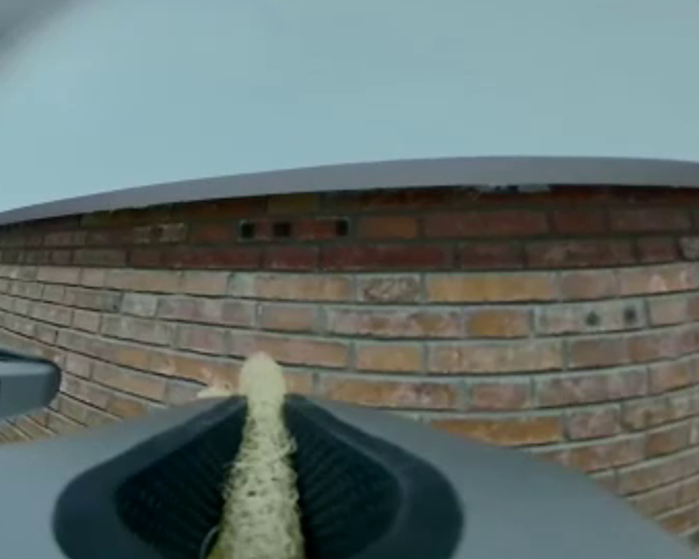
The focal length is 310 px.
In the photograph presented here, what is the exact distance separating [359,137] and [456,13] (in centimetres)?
35.4

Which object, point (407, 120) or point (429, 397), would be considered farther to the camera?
point (429, 397)

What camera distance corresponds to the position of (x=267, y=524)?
0.088 meters

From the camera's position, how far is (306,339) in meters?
0.554

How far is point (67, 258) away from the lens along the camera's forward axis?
2.120 ft

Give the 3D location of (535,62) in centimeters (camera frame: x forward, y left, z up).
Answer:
(45.5, -34.5, 35.6)

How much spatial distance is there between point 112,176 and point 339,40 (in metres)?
0.548

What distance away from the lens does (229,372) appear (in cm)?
55.3

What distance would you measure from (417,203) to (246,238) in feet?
1.120

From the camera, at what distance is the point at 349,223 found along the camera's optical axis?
1.919 ft

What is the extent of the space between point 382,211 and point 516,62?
0.360 metres

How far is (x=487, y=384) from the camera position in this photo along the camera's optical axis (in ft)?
1.680

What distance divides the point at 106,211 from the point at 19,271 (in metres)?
0.452

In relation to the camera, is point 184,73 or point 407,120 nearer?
point 407,120

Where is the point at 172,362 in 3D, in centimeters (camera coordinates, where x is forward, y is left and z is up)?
(56.7, 35.4, -18.1)

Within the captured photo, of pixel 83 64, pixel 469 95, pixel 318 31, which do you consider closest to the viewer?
pixel 469 95

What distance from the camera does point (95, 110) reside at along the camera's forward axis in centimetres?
55.2

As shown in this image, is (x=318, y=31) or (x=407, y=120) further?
(x=318, y=31)

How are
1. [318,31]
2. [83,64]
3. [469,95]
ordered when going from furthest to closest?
1. [83,64]
2. [318,31]
3. [469,95]

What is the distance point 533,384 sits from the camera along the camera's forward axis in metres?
0.504

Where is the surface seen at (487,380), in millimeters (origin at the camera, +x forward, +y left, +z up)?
(513, -230, -166)

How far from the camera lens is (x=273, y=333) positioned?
56.1cm

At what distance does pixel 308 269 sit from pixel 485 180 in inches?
13.62
